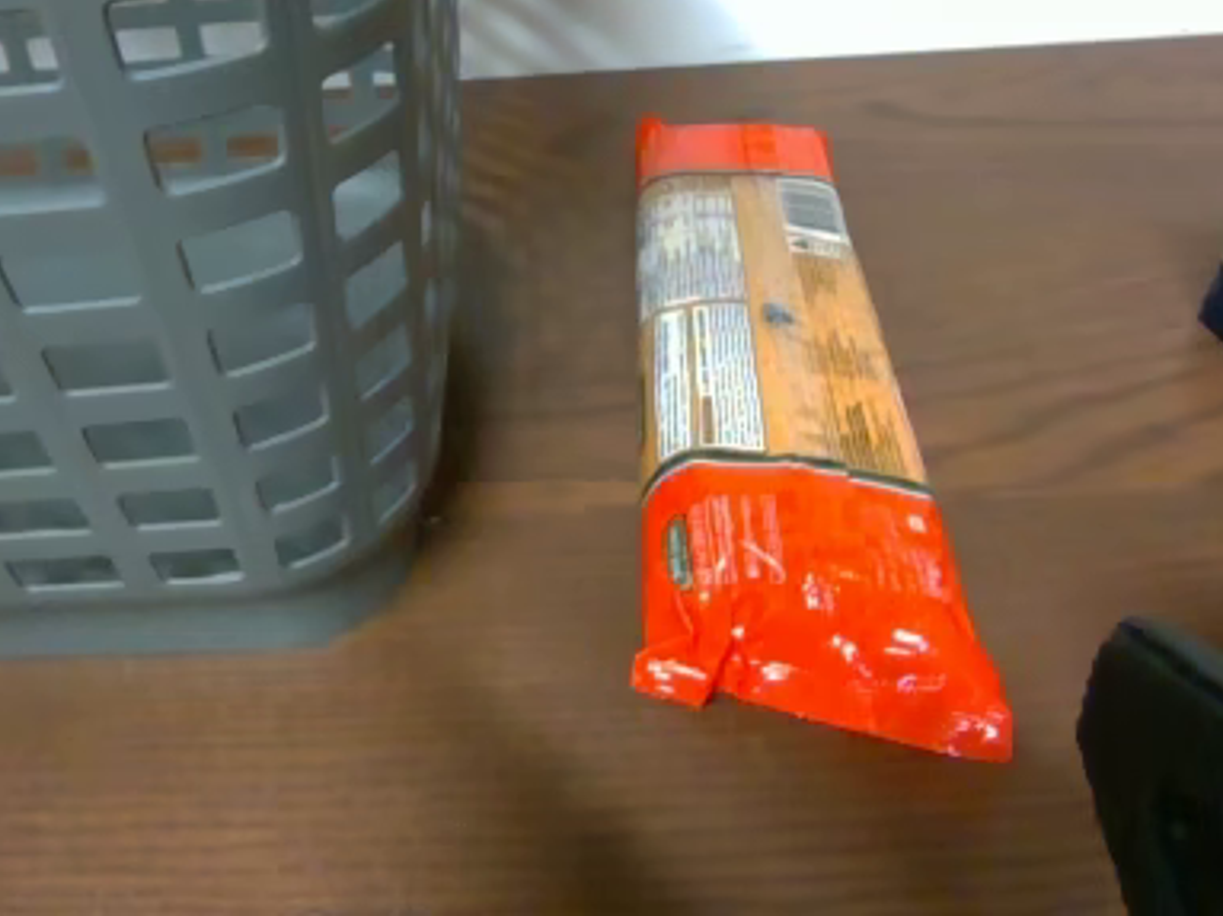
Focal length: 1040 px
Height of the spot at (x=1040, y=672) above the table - 0 millimeters
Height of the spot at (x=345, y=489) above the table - 67 millimeters
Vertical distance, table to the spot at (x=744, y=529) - 38 millimeters
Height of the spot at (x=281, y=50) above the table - 183 millimeters
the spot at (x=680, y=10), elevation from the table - 31 millimeters
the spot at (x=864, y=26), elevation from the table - 16 millimeters
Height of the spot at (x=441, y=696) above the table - 0 millimeters
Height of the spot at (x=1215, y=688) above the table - 174 millimeters
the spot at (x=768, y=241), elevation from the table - 31 millimeters
